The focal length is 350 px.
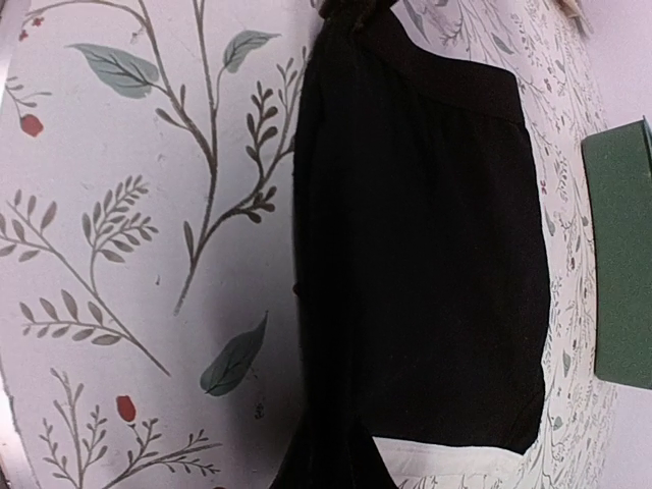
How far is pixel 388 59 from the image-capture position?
0.483 feet

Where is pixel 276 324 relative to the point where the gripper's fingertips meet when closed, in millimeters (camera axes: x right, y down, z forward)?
(-18, -25, 17)

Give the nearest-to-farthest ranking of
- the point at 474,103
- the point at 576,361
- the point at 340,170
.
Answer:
the point at 340,170, the point at 474,103, the point at 576,361

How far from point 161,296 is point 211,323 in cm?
1.7

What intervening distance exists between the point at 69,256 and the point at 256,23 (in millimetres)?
103

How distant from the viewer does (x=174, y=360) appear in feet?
0.301

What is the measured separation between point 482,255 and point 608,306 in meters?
0.262

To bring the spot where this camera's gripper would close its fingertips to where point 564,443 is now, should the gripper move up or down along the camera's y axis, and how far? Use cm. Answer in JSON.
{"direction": "down", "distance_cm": 15.7}

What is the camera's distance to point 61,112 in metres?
0.076

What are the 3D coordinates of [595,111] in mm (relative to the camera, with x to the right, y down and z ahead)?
(405, -197, 391)

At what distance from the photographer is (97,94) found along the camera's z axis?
0.270 feet

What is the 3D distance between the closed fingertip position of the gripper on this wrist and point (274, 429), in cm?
2.6

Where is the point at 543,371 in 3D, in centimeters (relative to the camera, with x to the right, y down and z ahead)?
(16.5, 9.9, 21.8)

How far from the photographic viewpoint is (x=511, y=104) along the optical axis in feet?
0.686

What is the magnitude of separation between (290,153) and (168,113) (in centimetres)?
4.4

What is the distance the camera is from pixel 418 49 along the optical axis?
0.161m

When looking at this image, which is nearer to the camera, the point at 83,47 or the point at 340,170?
the point at 83,47

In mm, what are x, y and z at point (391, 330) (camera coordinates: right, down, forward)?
(25, 35, 134)

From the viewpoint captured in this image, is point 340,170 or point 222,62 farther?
point 340,170

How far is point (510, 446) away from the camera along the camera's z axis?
0.630 ft

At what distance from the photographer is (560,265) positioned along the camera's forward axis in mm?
240

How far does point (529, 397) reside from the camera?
20.1 centimetres

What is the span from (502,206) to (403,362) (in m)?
0.113

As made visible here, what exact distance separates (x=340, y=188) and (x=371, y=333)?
56 millimetres

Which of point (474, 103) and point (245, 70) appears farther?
point (474, 103)

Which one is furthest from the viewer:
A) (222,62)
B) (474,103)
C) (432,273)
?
(474,103)

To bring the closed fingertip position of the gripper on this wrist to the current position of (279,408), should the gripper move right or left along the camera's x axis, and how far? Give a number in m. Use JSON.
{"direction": "left", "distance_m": 0.018}
